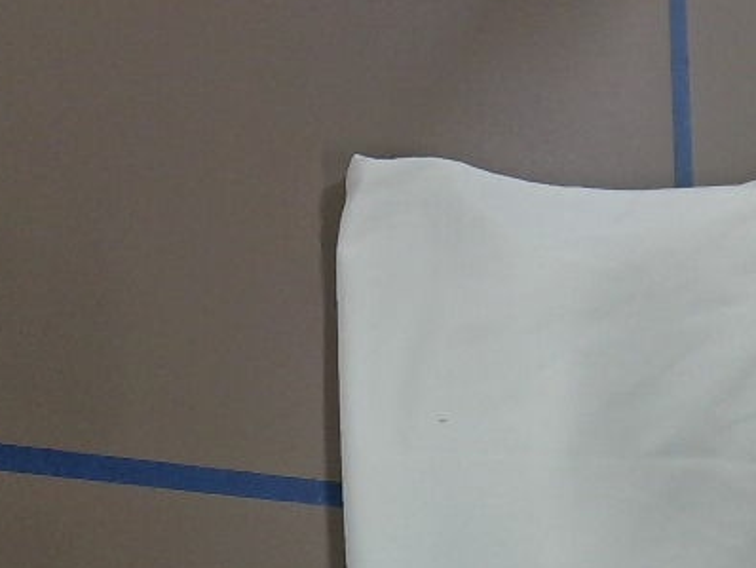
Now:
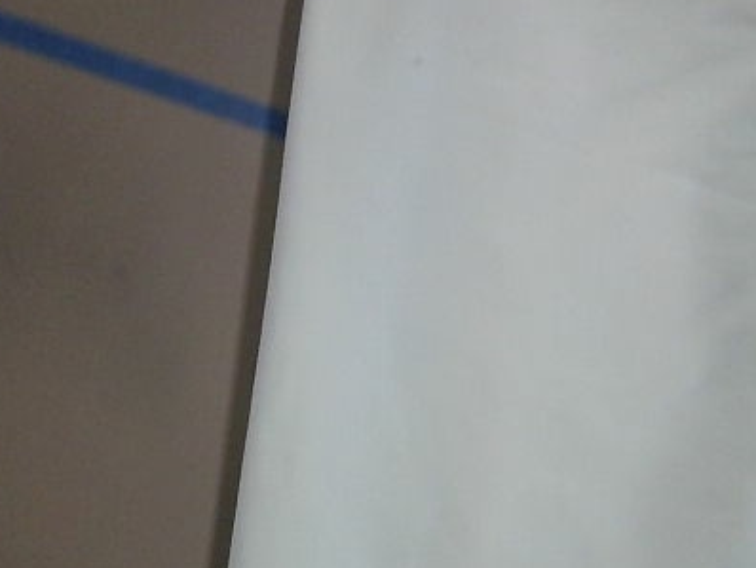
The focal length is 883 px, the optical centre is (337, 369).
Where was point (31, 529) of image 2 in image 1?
out of view
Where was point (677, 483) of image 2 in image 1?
out of view
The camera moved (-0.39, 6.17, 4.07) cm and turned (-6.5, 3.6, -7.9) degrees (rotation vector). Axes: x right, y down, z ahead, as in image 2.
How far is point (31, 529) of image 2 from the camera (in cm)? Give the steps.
Match in image 1: out of view, so can't triangulate
Depth by eye ≈ 27.4 cm
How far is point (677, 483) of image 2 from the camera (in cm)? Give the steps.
Match in image 1: out of view, so can't triangulate
Depth by eye ≈ 34.3 cm
